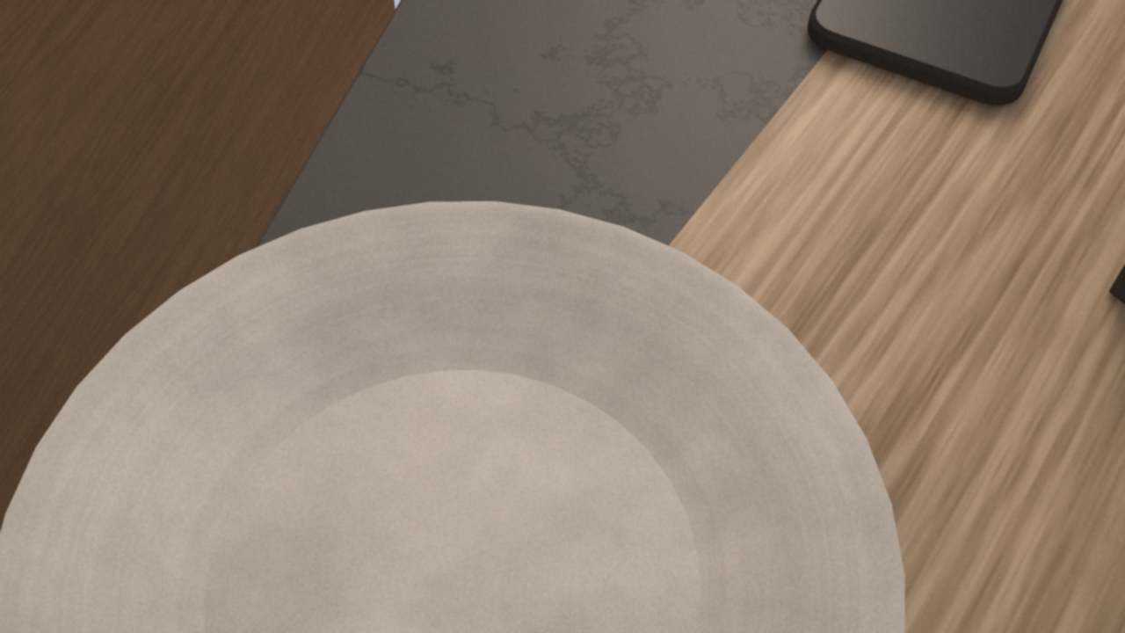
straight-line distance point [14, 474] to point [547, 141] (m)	0.413
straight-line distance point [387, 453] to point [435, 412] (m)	0.018
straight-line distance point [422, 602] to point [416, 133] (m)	0.168
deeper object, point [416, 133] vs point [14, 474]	point [14, 474]
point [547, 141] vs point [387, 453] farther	point [547, 141]
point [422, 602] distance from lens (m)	0.323
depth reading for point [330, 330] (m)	0.363
